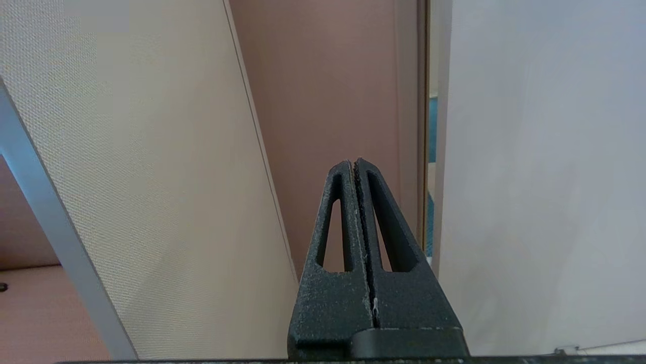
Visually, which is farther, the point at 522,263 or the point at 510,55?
the point at 522,263

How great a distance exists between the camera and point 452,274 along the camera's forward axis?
0.636 m

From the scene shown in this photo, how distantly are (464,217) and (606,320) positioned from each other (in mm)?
488

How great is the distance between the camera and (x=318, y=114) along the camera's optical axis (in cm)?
61.3

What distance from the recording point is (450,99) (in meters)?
0.465

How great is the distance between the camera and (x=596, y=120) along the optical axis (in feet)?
1.582

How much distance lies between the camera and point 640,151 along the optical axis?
0.510 meters

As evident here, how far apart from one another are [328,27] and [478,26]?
235 millimetres

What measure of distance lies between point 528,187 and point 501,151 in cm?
9.2

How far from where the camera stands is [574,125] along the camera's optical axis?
0.486m

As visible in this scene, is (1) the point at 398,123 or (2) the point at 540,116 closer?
(2) the point at 540,116

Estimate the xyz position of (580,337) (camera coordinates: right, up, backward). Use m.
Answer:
(0.608, -0.356, -0.753)

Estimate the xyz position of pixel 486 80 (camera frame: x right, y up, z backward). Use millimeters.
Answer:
(231, 146, -451)

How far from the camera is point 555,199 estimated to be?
55.2 centimetres

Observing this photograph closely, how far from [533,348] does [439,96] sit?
682 mm

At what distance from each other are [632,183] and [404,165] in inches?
14.80

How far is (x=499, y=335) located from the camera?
736 mm

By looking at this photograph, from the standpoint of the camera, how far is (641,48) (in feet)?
1.421

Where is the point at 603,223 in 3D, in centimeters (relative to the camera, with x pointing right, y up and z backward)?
(51.2, -6.9, -58.2)

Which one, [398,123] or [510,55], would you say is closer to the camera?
[510,55]

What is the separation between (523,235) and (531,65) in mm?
306
